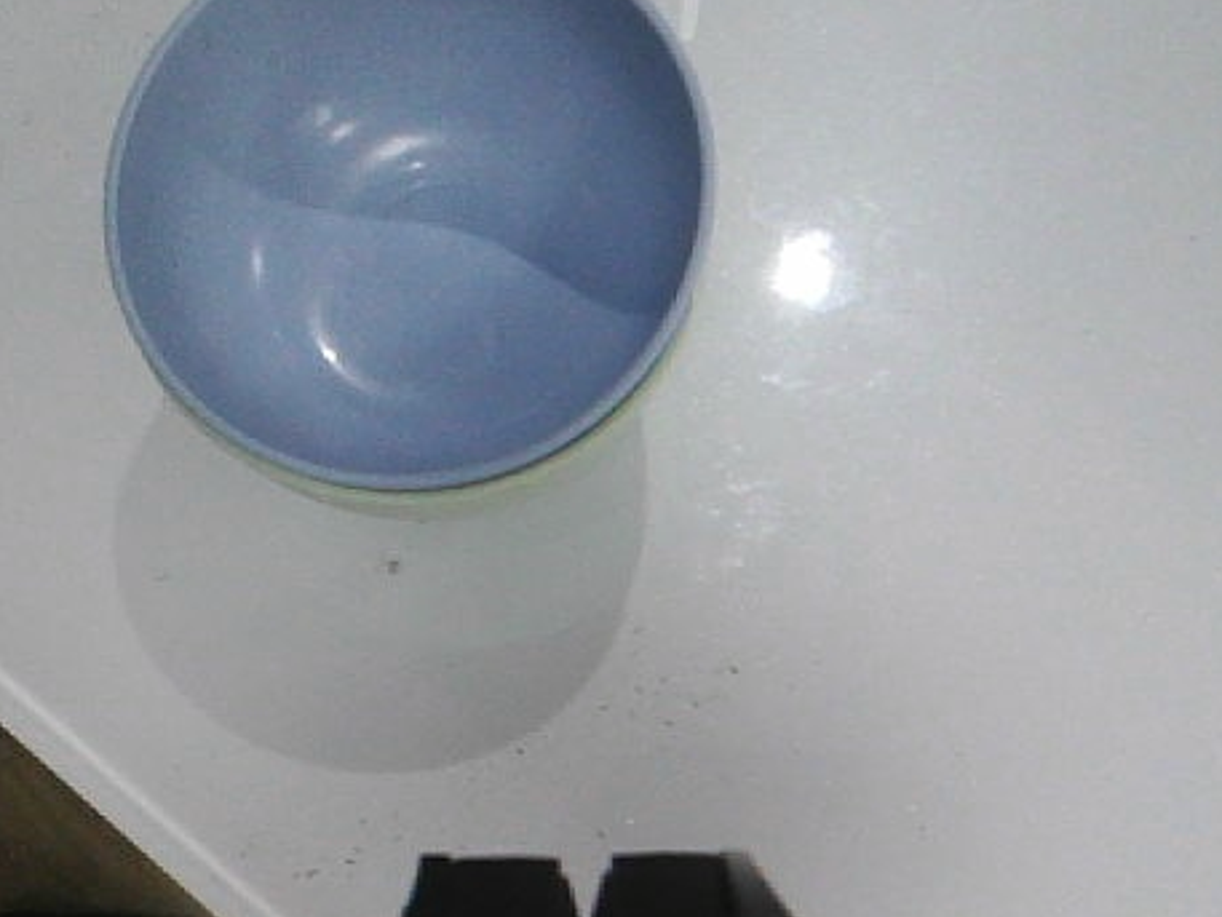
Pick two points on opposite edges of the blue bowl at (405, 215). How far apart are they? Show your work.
Physical span ≈ 13.2 cm
Edge pixels: (108, 239), (699, 239)
Span in pixels = 699 - 108 = 591 px
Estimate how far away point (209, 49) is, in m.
0.31
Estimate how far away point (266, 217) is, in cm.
34.0
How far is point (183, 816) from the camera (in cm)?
32.3
